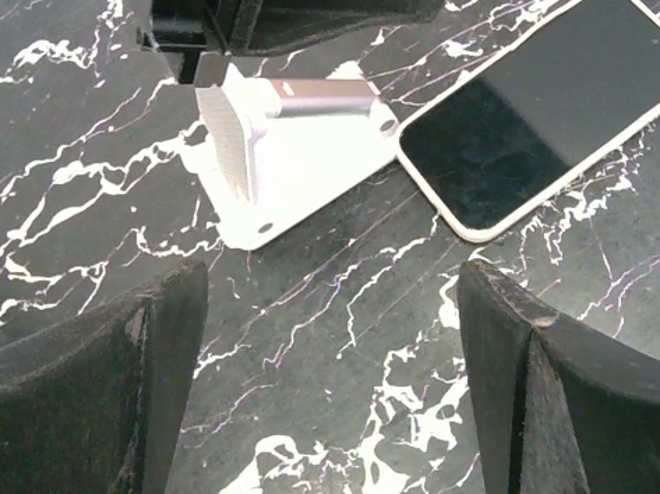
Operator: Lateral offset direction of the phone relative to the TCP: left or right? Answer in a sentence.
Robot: To grasp the phone, the jaws have to slide right.
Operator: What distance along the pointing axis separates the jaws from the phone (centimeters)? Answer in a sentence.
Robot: The approach-axis offset between the TCP and the phone is 15.4 centimetres.
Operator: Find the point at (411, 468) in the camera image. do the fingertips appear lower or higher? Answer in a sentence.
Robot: In the camera image, the fingertips appear higher than the point at (411, 468).
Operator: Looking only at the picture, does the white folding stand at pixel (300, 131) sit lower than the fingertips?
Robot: No.
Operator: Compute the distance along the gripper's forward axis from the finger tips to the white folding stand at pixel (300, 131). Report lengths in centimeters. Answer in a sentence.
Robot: To be level with the white folding stand at pixel (300, 131), the gripper must still advance 16.5 centimetres.
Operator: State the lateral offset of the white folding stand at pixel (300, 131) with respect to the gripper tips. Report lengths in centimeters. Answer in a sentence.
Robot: Lining my fingers up with the white folding stand at pixel (300, 131) takes a sideways move of 2.4 centimetres to the left.
